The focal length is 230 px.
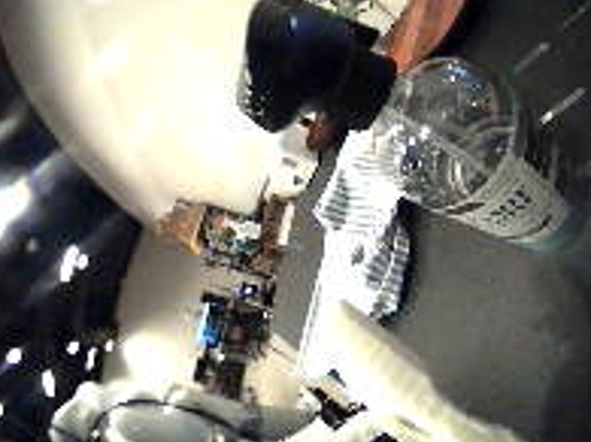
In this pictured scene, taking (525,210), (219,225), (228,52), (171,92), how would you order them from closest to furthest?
(525,210)
(228,52)
(171,92)
(219,225)

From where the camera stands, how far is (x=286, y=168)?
0.904 metres

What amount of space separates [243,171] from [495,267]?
1.781 meters

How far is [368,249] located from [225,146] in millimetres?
1464

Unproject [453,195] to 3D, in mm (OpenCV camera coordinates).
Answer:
(60, -8, 75)

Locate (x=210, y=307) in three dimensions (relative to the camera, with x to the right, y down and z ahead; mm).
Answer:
(-1961, 2037, 5146)

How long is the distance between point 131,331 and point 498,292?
688.2 cm

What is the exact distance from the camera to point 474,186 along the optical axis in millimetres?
68

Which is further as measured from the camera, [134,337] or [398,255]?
[134,337]

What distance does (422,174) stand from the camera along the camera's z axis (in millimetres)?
76

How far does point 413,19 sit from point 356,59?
47.4 centimetres

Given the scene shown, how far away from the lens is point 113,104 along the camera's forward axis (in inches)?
51.37

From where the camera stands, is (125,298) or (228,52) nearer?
(228,52)

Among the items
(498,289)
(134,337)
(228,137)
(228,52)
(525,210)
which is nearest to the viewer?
(525,210)

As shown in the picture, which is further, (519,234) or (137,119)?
(137,119)

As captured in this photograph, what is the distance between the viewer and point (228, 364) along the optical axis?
15.516 feet

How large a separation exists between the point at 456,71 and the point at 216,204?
277.4 cm

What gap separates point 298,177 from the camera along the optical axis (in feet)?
3.066

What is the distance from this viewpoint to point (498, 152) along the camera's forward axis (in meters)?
0.058

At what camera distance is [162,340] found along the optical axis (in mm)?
4914

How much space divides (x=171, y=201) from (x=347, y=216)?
3.233 metres

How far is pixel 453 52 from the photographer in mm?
242

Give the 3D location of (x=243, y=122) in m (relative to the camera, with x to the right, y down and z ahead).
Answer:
(-0.310, -0.560, 1.239)
